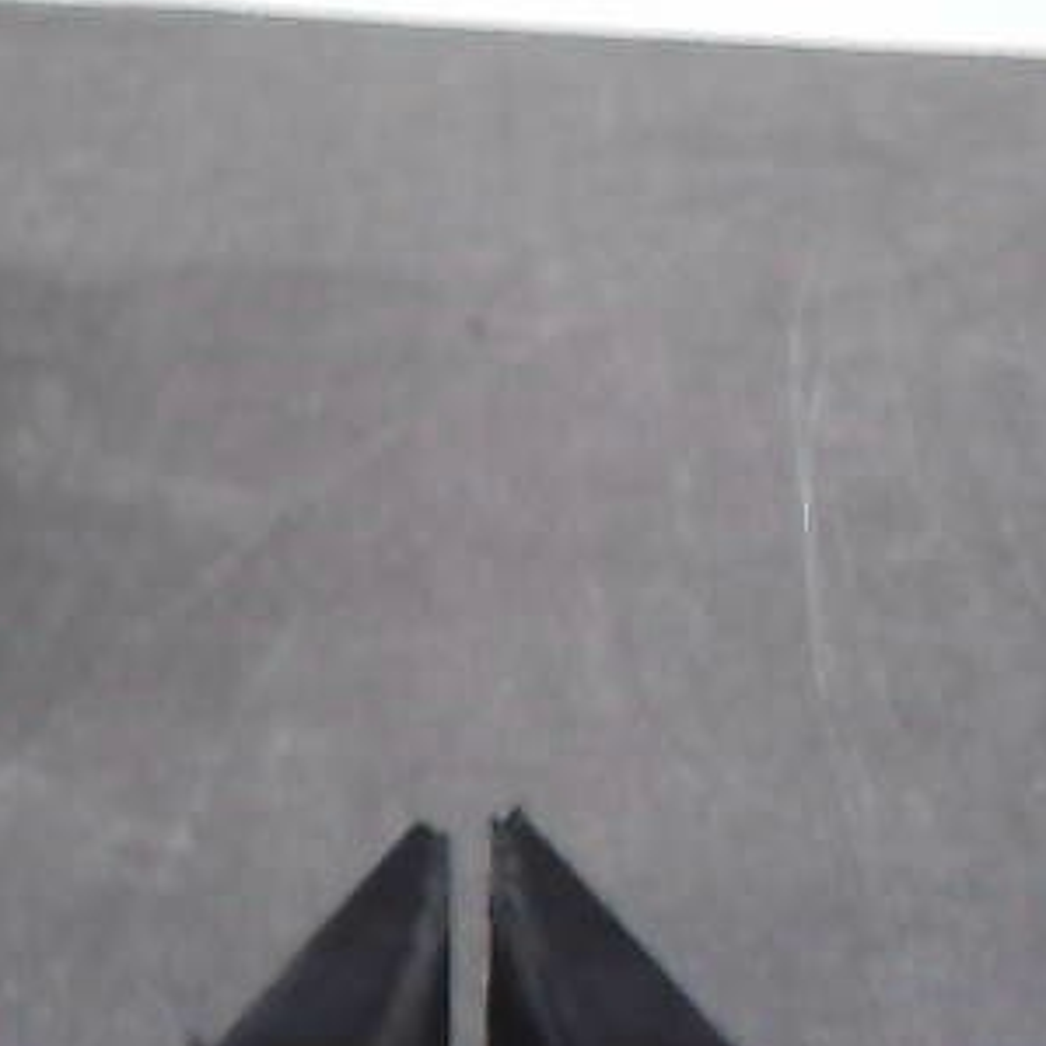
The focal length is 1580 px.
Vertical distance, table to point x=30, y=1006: 0.0 cm.
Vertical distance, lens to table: 20.8 cm.
